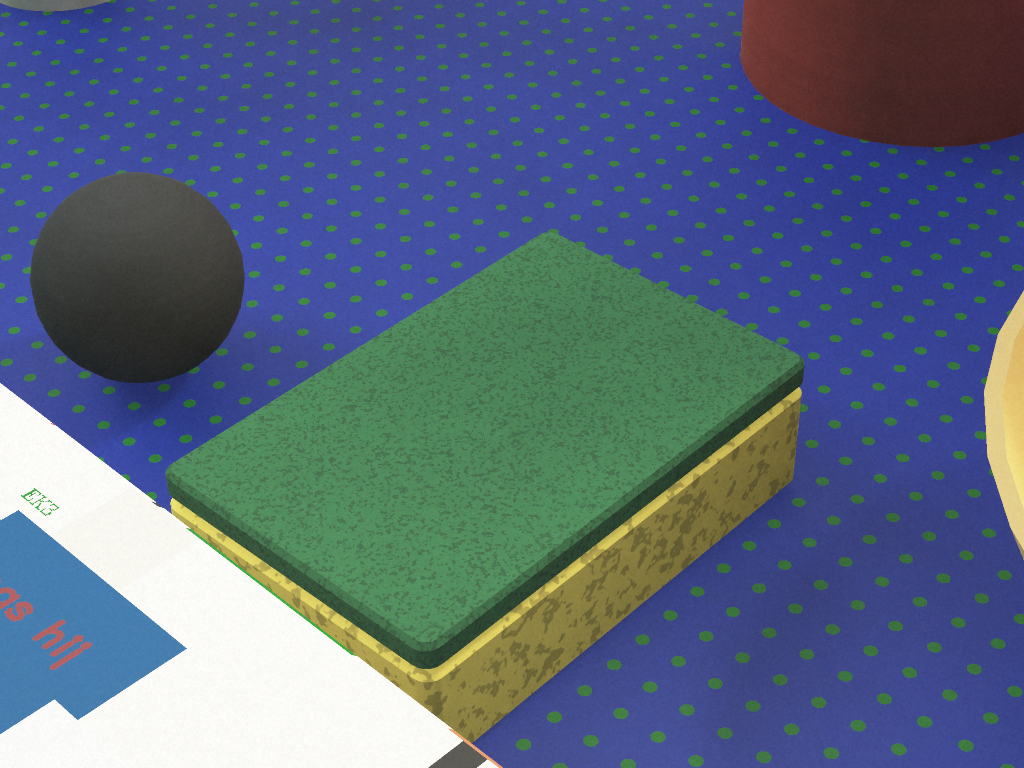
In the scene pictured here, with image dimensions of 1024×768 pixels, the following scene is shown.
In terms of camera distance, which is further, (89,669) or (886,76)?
(886,76)

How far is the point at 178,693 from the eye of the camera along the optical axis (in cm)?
20.5

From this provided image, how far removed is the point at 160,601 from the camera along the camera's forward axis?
21.6 cm

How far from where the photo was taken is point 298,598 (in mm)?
323

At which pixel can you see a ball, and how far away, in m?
[137,277], 0.377 m

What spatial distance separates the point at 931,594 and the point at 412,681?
0.338 feet

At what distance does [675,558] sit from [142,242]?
120 mm

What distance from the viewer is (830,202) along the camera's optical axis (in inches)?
17.97

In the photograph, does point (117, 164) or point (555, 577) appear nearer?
point (555, 577)

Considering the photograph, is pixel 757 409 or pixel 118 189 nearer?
pixel 757 409

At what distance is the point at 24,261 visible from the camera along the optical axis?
442 millimetres

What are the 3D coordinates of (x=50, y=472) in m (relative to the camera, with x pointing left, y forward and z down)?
(0.055, 0.233, 0.011)

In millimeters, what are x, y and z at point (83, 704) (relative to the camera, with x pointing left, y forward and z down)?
(45, 204, 34)

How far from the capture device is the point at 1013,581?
0.356m

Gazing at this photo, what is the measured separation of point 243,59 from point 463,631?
0.821ft

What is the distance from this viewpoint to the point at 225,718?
7.96 inches

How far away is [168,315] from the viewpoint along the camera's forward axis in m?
0.381

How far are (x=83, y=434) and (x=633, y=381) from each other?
0.381 ft
